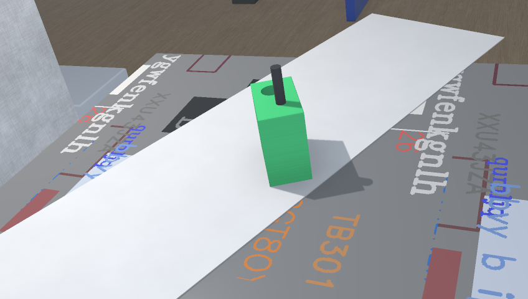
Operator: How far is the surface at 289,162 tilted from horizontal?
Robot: approximately 90 deg
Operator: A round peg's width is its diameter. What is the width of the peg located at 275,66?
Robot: approximately 10 mm
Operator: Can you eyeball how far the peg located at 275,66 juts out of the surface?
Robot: approximately 37 mm
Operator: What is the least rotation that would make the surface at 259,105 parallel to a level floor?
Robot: approximately 0 deg
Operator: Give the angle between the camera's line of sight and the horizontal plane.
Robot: approximately 33 deg
